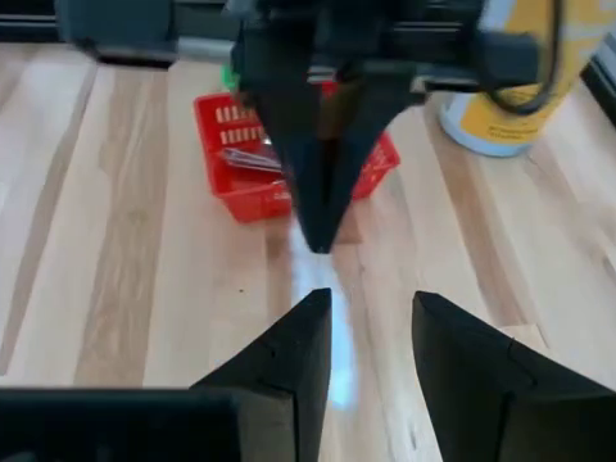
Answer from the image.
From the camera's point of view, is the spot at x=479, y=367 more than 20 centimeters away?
no
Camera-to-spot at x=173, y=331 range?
31.3 centimeters
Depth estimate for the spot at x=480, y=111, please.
38.8 centimeters
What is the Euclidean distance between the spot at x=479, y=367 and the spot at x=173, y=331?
28.3 centimeters
